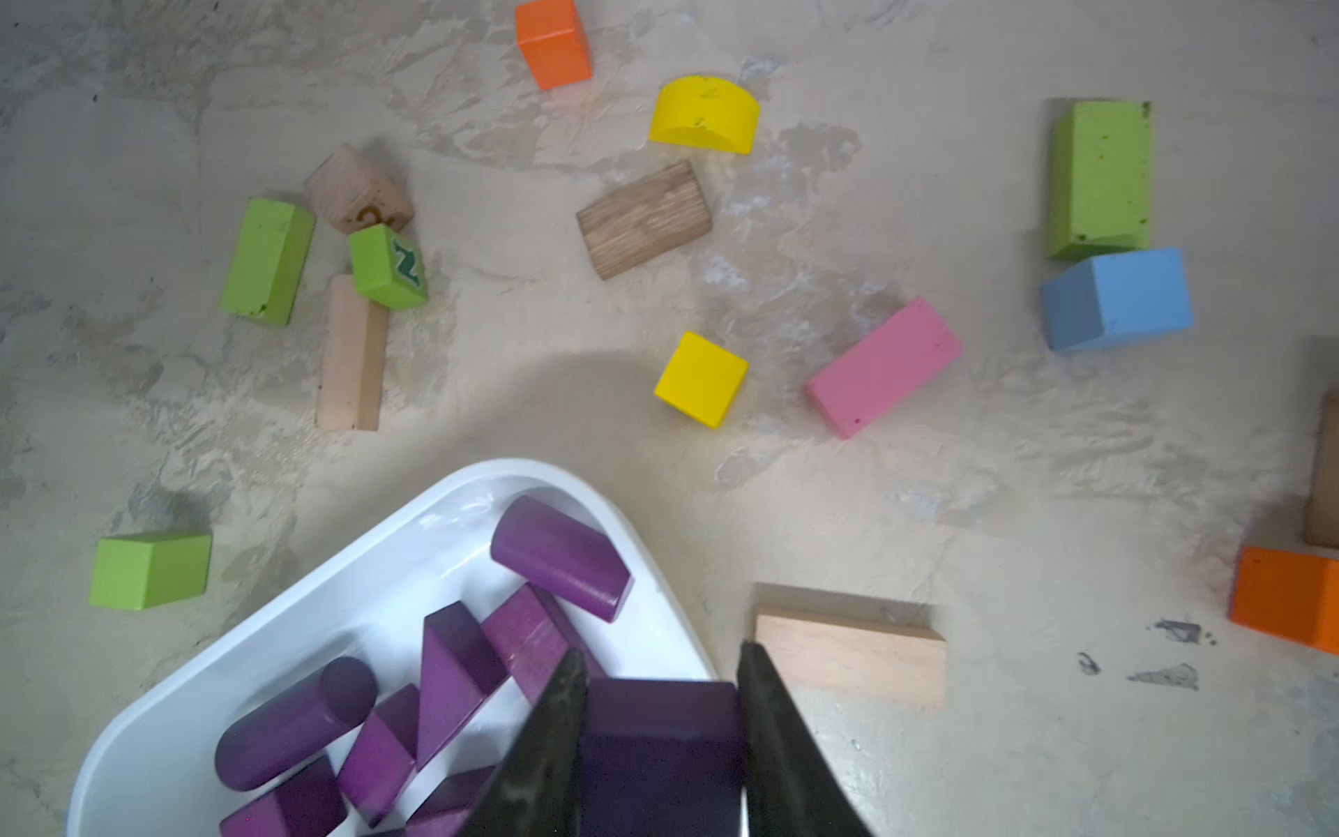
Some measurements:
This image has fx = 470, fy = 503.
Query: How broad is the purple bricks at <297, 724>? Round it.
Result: around 0.03 m
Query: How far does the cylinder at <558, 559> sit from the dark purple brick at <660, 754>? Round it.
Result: around 0.13 m
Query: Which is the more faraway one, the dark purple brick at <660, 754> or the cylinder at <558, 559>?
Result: the cylinder
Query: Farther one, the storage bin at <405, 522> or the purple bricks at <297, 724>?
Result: the purple bricks
